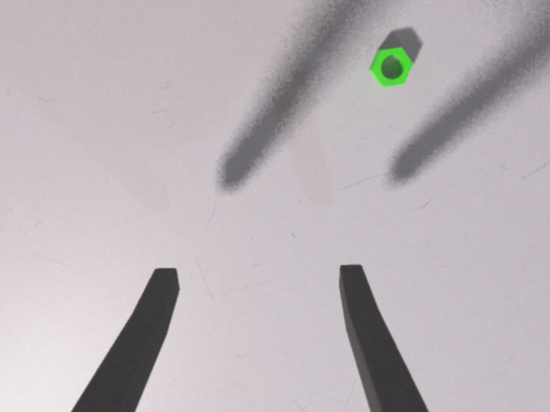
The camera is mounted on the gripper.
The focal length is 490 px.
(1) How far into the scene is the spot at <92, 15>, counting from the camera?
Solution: Maybe 6.9 in.
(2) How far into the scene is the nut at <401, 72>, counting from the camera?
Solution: Maybe 7.0 in.
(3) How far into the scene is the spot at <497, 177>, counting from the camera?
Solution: Maybe 7.7 in.
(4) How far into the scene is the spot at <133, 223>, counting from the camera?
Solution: Maybe 8.0 in.
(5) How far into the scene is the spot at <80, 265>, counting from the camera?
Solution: Maybe 8.2 in.
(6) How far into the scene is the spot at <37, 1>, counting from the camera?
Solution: Maybe 6.9 in.
